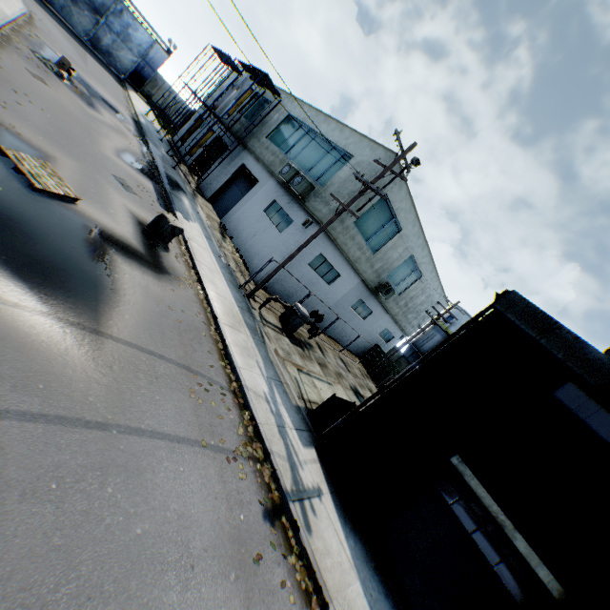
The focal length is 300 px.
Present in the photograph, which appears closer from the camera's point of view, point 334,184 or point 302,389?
point 302,389

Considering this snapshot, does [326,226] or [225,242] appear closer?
[326,226]

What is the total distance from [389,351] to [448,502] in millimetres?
27785

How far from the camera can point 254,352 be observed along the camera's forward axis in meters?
10.6

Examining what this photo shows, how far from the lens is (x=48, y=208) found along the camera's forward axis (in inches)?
288

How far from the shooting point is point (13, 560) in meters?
2.98

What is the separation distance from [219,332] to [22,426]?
6.06m

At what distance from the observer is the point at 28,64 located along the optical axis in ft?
43.3

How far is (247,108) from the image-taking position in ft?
87.0

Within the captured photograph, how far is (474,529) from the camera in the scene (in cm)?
708

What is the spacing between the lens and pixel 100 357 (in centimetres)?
549

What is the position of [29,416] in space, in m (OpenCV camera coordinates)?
(-3.57, 1.45, 3.94)

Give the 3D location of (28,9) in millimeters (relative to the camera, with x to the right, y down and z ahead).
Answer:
(-19007, -20316, 20938)

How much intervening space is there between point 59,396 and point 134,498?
1.84 metres

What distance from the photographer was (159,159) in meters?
20.1

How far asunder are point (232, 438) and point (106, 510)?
3.08m

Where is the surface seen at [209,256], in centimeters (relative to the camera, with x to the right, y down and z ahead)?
(-442, -222, 1406)

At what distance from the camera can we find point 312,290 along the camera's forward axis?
19609mm

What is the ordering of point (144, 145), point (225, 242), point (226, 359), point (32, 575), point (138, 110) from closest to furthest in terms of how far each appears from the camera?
point (32, 575) < point (226, 359) < point (225, 242) < point (144, 145) < point (138, 110)

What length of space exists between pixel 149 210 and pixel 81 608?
12558mm

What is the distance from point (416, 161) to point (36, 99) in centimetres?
1634

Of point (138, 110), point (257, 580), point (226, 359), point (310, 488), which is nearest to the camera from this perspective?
point (257, 580)

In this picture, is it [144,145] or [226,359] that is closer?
[226,359]
